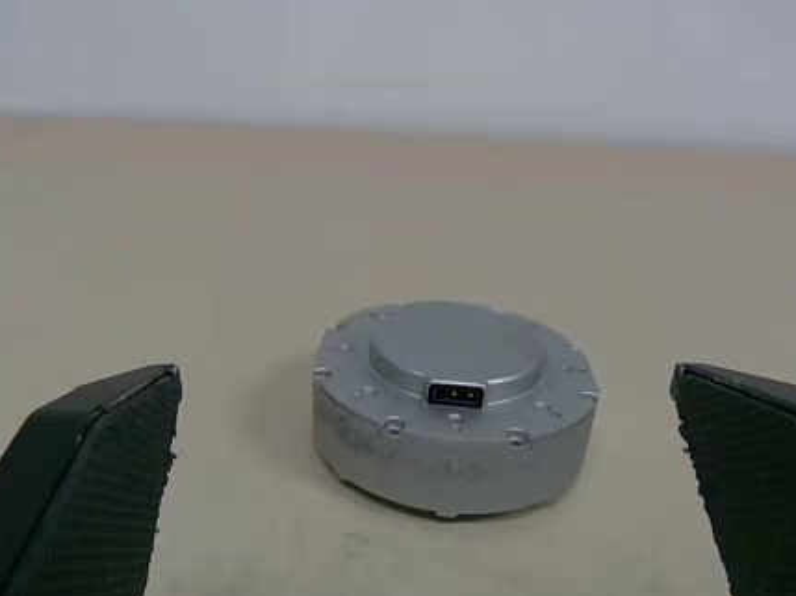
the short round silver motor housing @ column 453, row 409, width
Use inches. 3.2
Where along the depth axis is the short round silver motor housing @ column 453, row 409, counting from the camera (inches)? 8.1
